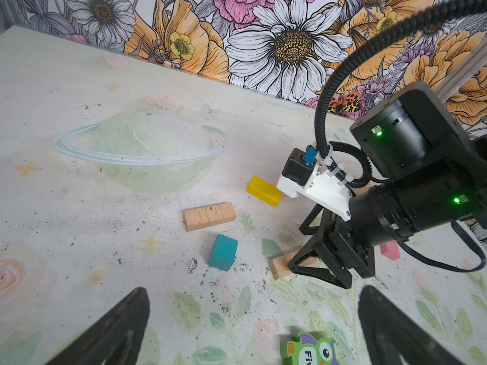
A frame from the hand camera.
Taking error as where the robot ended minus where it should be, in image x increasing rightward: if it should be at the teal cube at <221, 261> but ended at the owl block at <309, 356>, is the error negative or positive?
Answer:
Positive.
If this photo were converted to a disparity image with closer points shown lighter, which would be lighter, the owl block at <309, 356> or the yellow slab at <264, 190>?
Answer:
The owl block.
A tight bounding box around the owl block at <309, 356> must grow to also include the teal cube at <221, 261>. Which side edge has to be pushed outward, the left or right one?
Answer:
Left.
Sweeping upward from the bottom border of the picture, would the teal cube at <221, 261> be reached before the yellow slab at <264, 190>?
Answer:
Yes.
